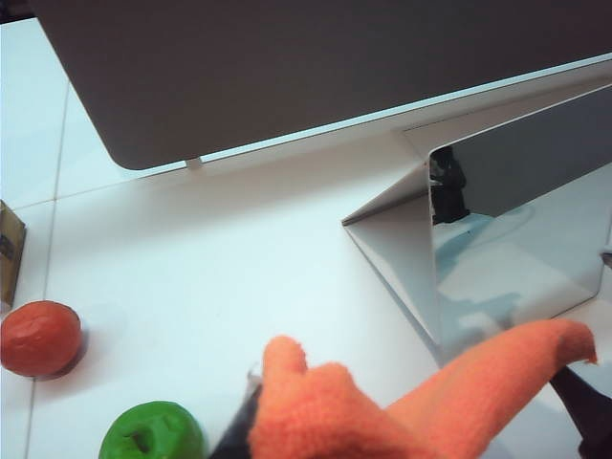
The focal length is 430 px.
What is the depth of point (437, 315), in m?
0.436
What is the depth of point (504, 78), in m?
0.717
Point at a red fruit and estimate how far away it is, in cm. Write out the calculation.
Position in the image: (41, 334)
Opposite edges: (40, 301), (40, 375)
Size in the image = 375 − 301 = 74 px
Actual size ≈ 7.1 cm
Distance from the camera = focal length × actual size / size in the image = 430 × 7.1 / 74 = 41.3 cm
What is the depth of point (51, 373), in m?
0.439
